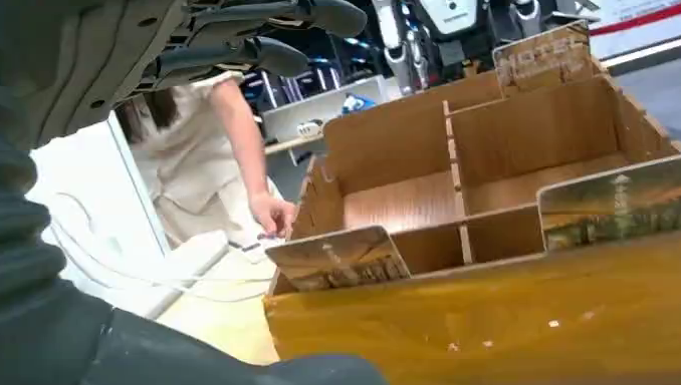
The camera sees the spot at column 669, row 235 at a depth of 15 cm.
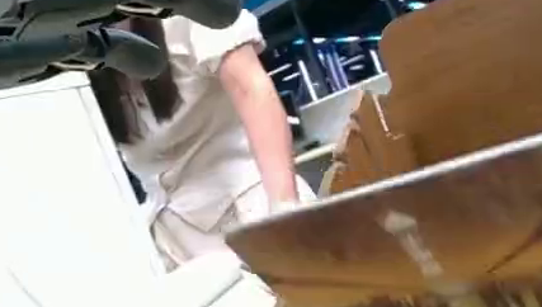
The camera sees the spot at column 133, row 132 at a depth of 83 cm.
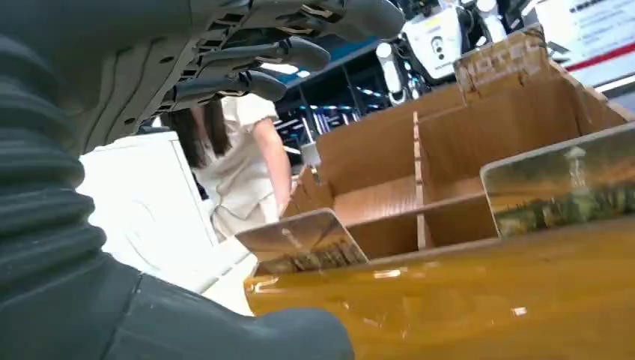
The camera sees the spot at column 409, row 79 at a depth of 182 cm.
